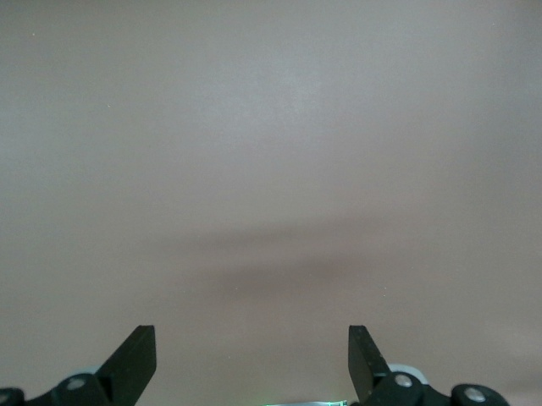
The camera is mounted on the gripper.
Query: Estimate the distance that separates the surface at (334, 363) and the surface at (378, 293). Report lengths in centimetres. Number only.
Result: 17.3
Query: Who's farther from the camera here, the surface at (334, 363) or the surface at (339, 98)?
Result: surface at (334, 363)
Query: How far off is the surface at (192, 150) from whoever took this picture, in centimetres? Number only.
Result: 59.3
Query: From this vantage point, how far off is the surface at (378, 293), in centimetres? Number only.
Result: 64.4
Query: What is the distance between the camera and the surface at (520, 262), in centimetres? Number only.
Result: 63.3
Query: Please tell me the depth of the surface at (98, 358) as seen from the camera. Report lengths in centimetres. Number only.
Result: 66.9
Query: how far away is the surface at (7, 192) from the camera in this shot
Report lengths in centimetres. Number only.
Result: 60.6
